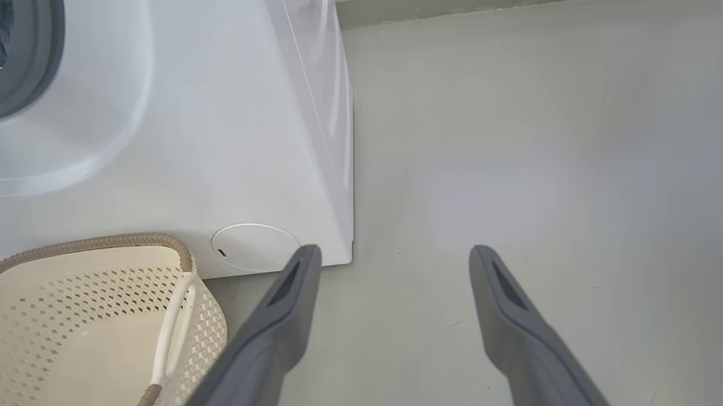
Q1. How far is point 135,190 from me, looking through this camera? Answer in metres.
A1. 0.368m.

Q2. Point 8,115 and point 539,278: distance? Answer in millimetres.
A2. 562mm.

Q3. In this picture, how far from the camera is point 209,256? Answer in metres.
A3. 0.460m.

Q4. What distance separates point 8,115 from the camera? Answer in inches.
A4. 12.8in.

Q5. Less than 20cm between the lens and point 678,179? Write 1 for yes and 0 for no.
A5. 0

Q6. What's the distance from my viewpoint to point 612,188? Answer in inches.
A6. 20.0in.

